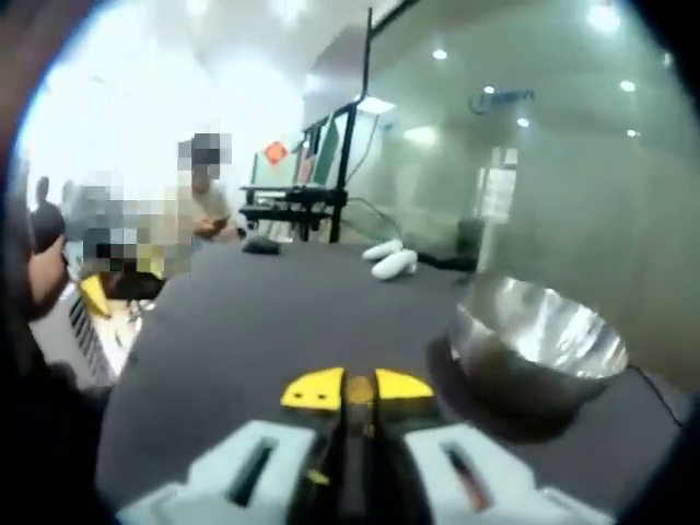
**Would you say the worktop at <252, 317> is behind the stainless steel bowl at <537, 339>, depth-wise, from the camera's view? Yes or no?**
yes

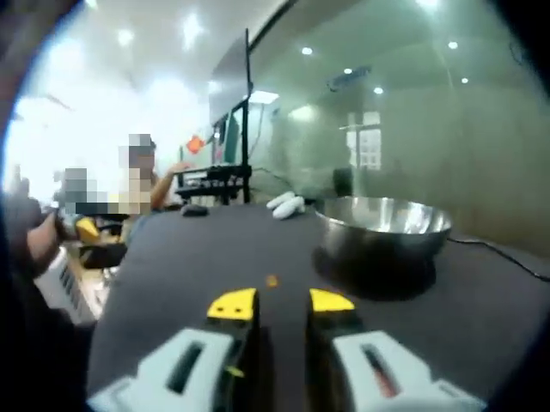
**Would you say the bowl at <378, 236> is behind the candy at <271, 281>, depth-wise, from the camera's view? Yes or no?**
no

